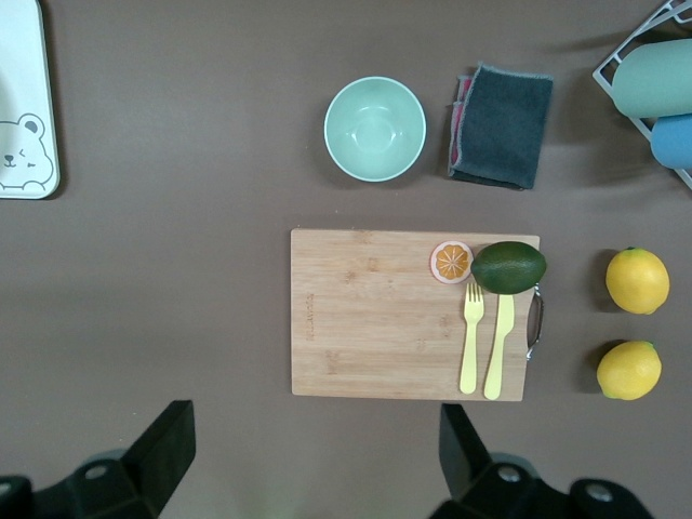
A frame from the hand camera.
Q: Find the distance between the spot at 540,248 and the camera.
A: roughly 56.4 centimeters
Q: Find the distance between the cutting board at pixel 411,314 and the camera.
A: roughly 57.2 centimeters
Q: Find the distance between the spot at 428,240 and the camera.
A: roughly 55.3 centimeters
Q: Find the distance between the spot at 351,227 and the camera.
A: roughly 56.8 centimeters
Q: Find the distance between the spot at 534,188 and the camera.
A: roughly 55.1 centimeters
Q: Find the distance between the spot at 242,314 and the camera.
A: roughly 59.4 centimeters
